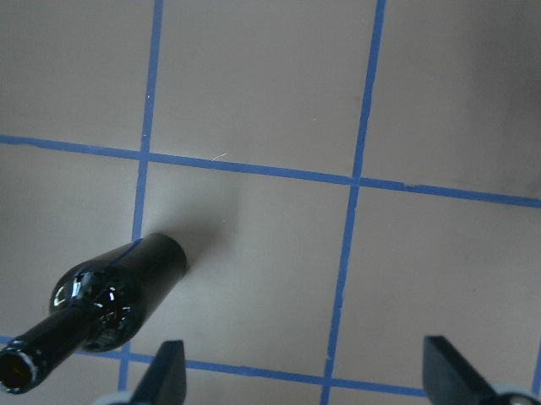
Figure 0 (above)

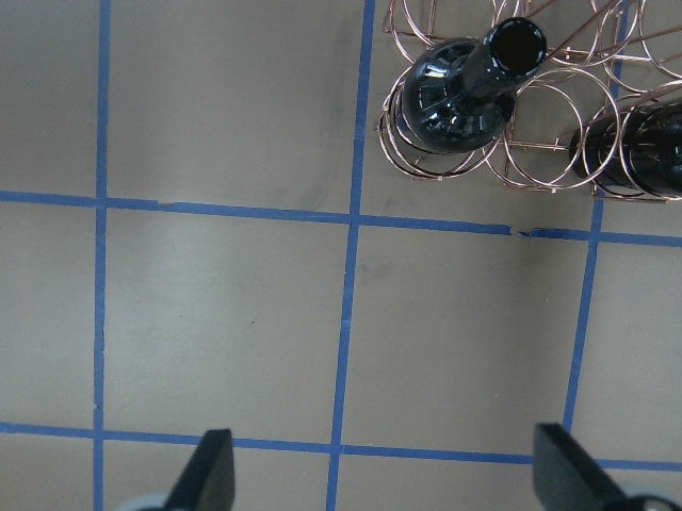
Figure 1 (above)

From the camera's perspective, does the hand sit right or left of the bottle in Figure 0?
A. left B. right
B
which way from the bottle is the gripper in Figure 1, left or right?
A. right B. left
B
